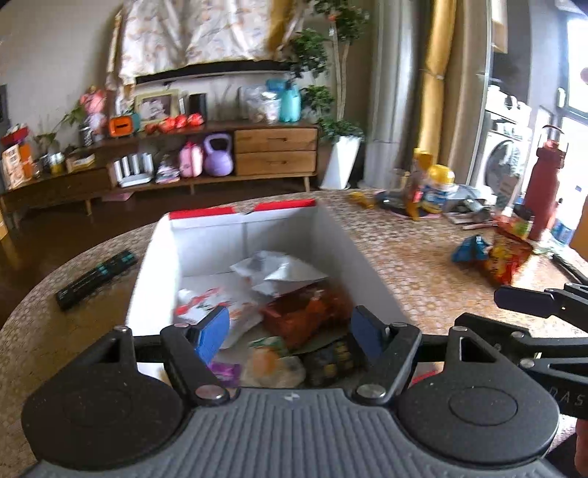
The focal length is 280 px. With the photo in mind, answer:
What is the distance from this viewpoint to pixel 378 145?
5.483 ft

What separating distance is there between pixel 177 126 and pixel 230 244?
1482mm

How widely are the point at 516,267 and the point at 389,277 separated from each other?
0.806ft

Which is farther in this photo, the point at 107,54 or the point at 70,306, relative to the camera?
the point at 107,54

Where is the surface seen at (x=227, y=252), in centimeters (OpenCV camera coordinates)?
(-8.8, 1.0, 37.5)

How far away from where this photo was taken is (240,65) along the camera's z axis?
1466mm

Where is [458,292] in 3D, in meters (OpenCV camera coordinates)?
(0.262, 0.074, 0.370)

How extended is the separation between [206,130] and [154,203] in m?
0.590

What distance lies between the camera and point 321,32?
134.3 centimetres

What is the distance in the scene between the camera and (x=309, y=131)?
5.098 feet

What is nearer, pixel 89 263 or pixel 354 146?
pixel 89 263

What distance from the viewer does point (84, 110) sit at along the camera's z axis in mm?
1326

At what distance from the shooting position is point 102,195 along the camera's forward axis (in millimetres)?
1480

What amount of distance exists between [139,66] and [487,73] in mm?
2126

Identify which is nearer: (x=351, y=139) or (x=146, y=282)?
(x=146, y=282)

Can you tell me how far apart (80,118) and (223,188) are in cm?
120.4

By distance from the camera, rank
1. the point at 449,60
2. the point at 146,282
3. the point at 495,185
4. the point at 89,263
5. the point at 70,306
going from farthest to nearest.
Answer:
the point at 495,185 → the point at 449,60 → the point at 89,263 → the point at 70,306 → the point at 146,282

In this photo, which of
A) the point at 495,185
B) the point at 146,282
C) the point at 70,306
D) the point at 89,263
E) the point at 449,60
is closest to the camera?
the point at 146,282

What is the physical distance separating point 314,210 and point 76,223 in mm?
1824

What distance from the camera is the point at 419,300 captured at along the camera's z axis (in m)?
0.357

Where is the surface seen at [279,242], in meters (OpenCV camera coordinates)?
(-0.016, -0.004, 0.387)

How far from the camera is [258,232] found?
1.215ft

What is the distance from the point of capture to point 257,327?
309 mm
